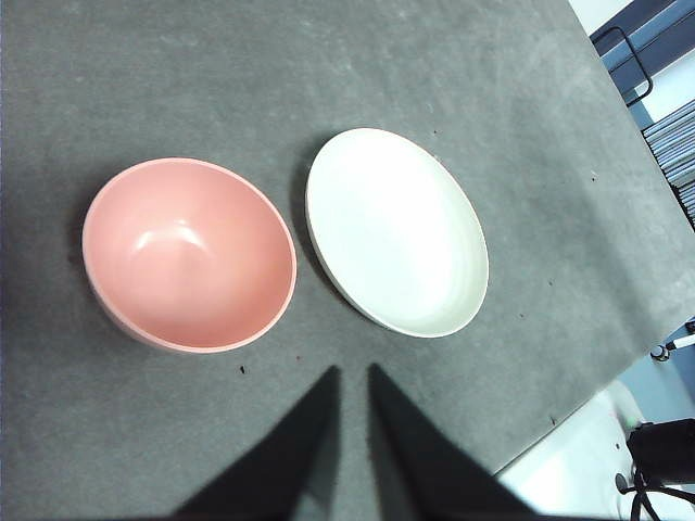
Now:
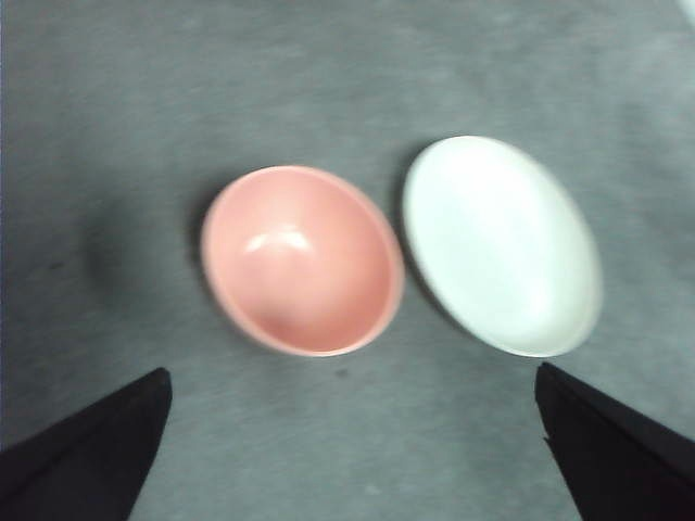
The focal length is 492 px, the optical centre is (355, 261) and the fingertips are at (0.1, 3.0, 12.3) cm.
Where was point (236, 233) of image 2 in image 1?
[120, 230]
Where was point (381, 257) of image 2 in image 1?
[280, 249]
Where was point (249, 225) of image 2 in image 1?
[135, 220]
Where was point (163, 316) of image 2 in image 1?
[39, 323]
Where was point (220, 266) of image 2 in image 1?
[103, 266]
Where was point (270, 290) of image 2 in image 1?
[161, 288]
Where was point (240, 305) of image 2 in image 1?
[125, 307]
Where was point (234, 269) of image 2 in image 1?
[119, 269]
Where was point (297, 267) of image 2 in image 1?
[190, 263]
